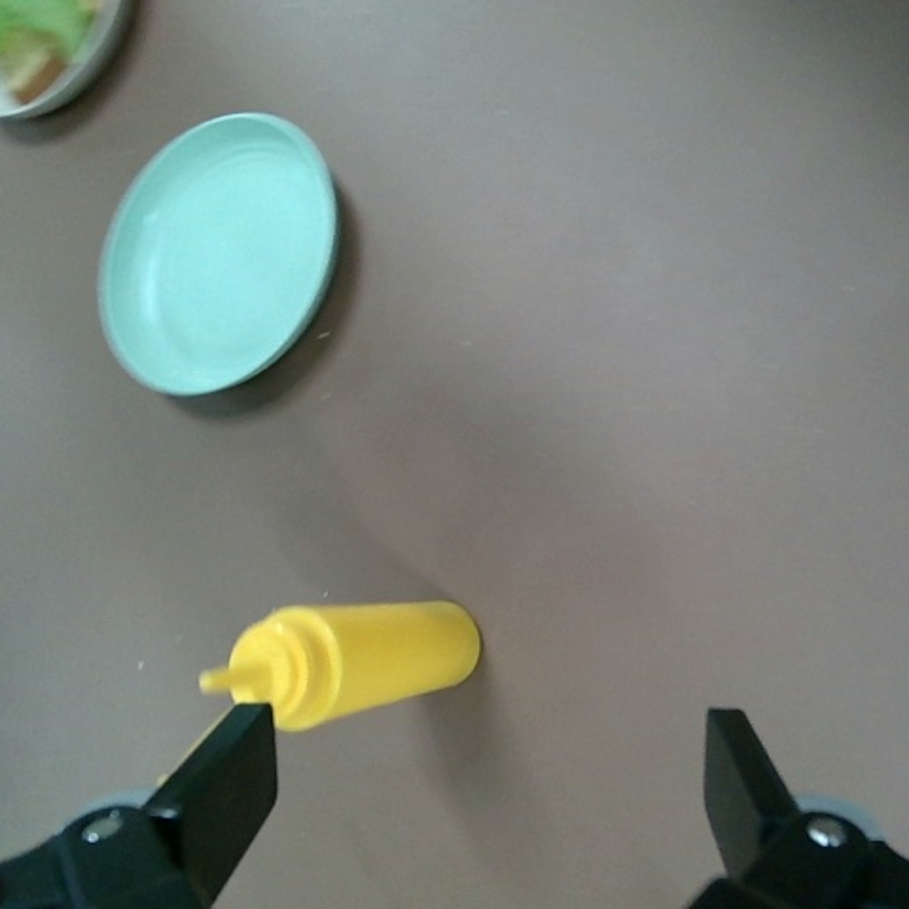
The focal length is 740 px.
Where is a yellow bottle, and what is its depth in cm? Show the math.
Position in the image: (362, 665)
Edge pixels: (324, 607), (355, 712)
Apparent span = √((355 - 324)² + (712 - 607)²) = 109 px
True span ≈ 4.8 cm
Depth = focal length × true span / apparent span = 740 × 4.8 / 109 = 32.6 cm
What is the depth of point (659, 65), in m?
0.426
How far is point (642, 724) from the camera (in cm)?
37.2
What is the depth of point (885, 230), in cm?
36.8
